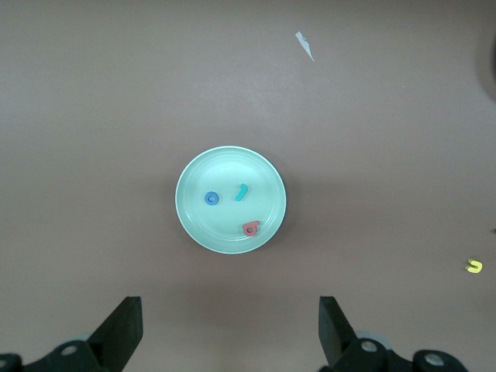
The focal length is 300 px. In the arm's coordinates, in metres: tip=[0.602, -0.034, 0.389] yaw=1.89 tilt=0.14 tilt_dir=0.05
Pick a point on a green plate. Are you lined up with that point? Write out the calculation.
Green plate: pixel (200, 223)
Where the gripper would land: (252, 176)
Error right in the picture: about -0.099 m
Error up in the picture: about -0.087 m
Picture right, in the arm's axes = (cos(yaw), sin(yaw)) = (cos(1.89), sin(1.89)) = (-0.314, 0.949)
Picture up, in the arm's axes = (-sin(yaw), cos(yaw)) = (-0.949, -0.314)
Move = error right * picture right + error up * picture up = -0.099 * (-0.314, 0.949) + (-0.087) * (-0.949, -0.314) = (0.114, -0.067) m
Target = tip + move = (0.602, -0.034) + (0.114, -0.067) = (0.716, -0.101) m
Distance to move = sqrt(0.114^2 + (-0.067)^2) = 0.132 m
Lined up (within 0.02 m)? 0.132 >= 0.02, so no
